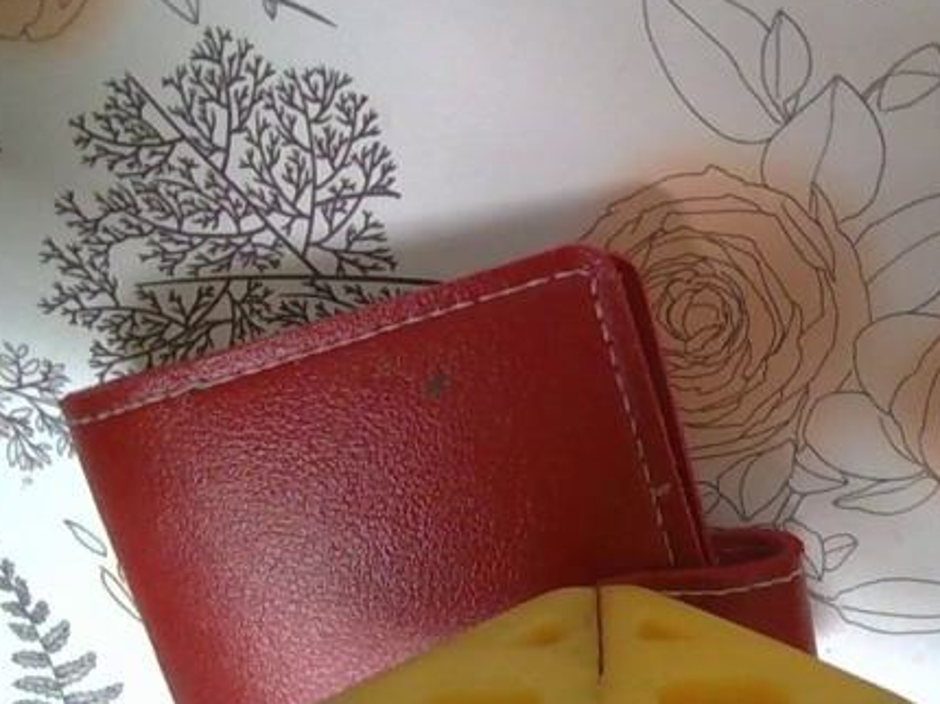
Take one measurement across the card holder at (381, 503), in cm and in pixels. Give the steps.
Real size ≈ 7.4 cm
Edges: (141, 612), (688, 449)
Size in the image = √((688 - 141)² + (612 - 449)²) = 571 px
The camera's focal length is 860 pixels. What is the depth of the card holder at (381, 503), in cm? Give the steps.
Distance from the camera = focal length × real size / size in the image = 860 × 7.4 / 571 = 11.1 cm
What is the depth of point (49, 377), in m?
0.122
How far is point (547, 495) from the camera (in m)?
0.100
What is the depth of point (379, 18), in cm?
11.1
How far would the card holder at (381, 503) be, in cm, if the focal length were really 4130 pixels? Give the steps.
Distance from the camera = focal length × real size / size in the image = 4130 × 7.4 / 571 = 53.5 cm
